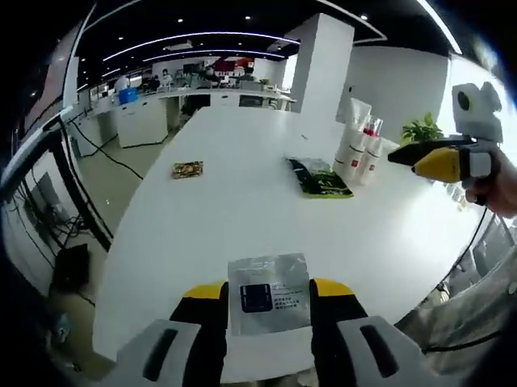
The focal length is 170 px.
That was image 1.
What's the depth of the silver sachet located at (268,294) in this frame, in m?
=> The camera is separated from the silver sachet located at (268,294) by 0.106 m.
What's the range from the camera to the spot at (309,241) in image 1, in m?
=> The spot at (309,241) in image 1 sits 0.216 m from the camera.
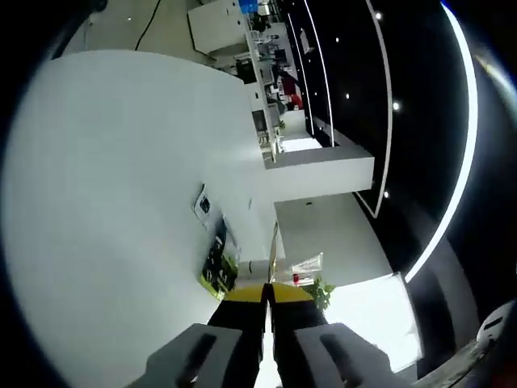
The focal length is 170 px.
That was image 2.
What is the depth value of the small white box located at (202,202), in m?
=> The small white box located at (202,202) is at a depth of 0.257 m.
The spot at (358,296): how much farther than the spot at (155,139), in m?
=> With the spot at (155,139) set to zero depth, the spot at (358,296) sits at 1.922 m.
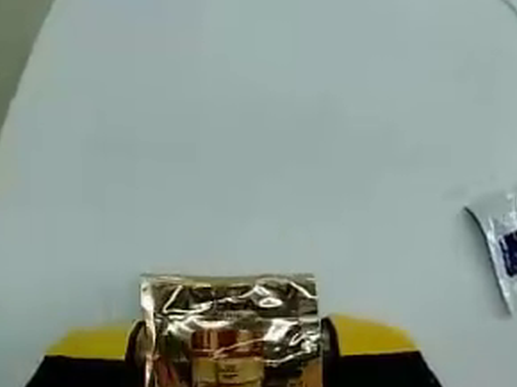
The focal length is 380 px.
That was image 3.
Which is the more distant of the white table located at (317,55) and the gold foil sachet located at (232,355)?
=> Of the white table located at (317,55) and the gold foil sachet located at (232,355), the one with the larger depth is the white table.
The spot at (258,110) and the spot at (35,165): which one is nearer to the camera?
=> Between the spot at (258,110) and the spot at (35,165), the one closer to the camera is the spot at (35,165).
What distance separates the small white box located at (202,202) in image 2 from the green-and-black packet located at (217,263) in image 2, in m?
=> The distance separating the small white box located at (202,202) in image 2 and the green-and-black packet located at (217,263) in image 2 is roughly 0.101 m.
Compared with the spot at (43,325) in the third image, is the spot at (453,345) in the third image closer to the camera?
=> no
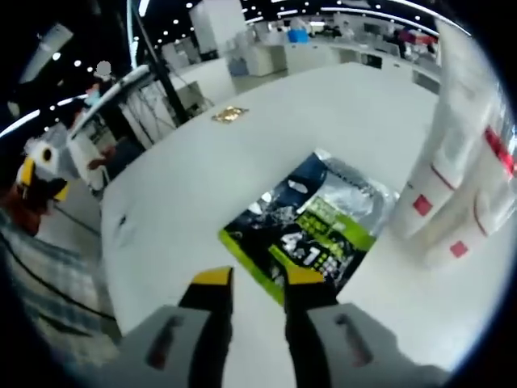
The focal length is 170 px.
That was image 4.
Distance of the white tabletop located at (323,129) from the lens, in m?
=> From the lens, the white tabletop located at (323,129) is about 0.245 m away.
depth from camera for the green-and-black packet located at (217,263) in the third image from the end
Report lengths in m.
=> The z-distance from the camera to the green-and-black packet located at (217,263) in the third image from the end is 0.260 m.
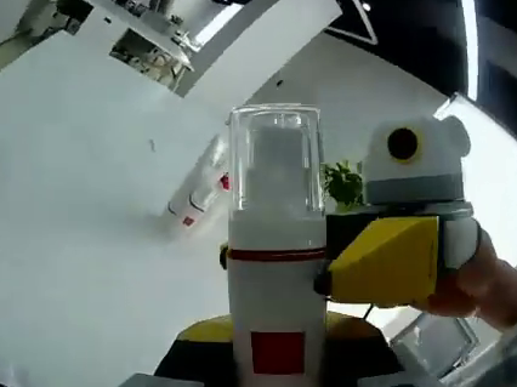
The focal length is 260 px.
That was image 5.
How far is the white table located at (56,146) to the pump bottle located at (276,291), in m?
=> A straight line from the white table located at (56,146) to the pump bottle located at (276,291) would be 0.434 m long.
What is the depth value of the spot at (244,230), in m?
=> From the viewpoint of this photo, the spot at (244,230) is 0.071 m away.
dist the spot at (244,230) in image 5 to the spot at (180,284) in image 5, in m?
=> The segment joining the spot at (244,230) in image 5 and the spot at (180,284) in image 5 has a length of 0.313 m.
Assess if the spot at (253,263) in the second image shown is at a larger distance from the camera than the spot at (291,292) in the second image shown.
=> yes
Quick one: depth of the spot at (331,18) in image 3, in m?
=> Measured from the camera, the spot at (331,18) in image 3 is 0.229 m away.
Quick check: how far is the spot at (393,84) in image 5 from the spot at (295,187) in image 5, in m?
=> The segment joining the spot at (393,84) in image 5 and the spot at (295,187) in image 5 has a length of 3.233 m.
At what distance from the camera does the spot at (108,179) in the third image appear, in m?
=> Looking through the camera, the spot at (108,179) in the third image is about 0.151 m away.
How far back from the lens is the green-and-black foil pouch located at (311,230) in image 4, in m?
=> The camera sees the green-and-black foil pouch located at (311,230) in image 4 at a depth of 0.146 m.
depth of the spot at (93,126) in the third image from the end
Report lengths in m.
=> Judging by eye, the spot at (93,126) in the third image from the end is 0.162 m from the camera.
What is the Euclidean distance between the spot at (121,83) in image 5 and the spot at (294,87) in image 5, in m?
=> From the spot at (121,83) in image 5 to the spot at (294,87) in image 5 it is 2.992 m.
